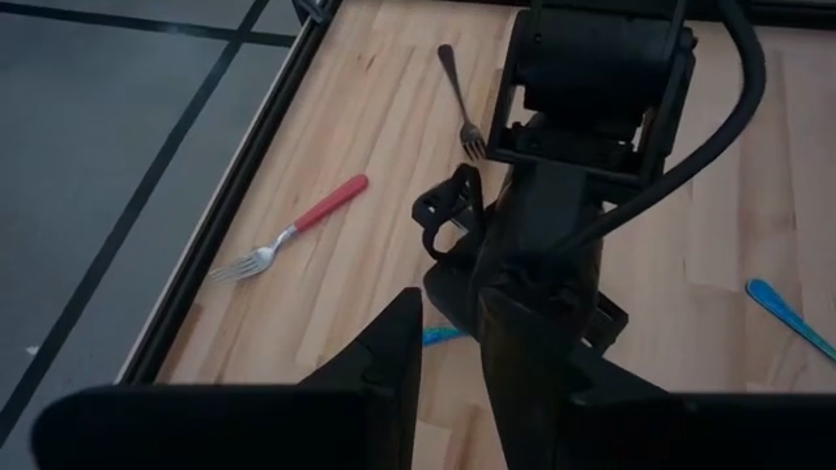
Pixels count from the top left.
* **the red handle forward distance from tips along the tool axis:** 37 centimeters
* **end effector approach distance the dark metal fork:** 40 centimeters
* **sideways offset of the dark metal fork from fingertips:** 5 centimeters right
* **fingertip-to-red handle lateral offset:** 8 centimeters left
